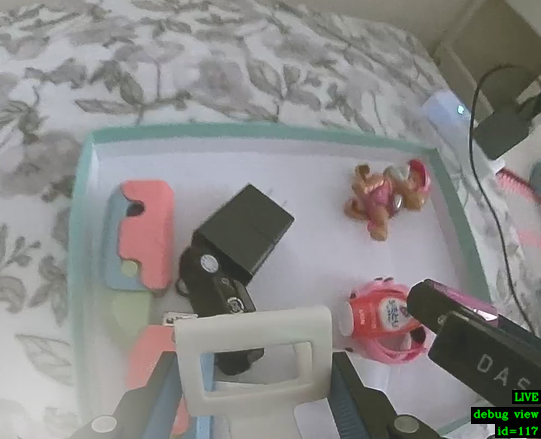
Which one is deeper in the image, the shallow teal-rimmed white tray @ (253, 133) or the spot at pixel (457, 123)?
spot at pixel (457, 123)
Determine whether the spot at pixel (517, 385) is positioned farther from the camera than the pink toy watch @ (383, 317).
No.
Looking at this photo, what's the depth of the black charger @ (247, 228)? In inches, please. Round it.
8
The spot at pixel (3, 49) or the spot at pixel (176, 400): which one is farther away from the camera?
spot at pixel (3, 49)
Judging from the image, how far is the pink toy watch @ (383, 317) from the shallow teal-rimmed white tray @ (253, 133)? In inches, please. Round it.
6
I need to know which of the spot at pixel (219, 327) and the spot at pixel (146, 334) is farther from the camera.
spot at pixel (146, 334)
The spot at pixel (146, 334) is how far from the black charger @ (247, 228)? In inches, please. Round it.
3
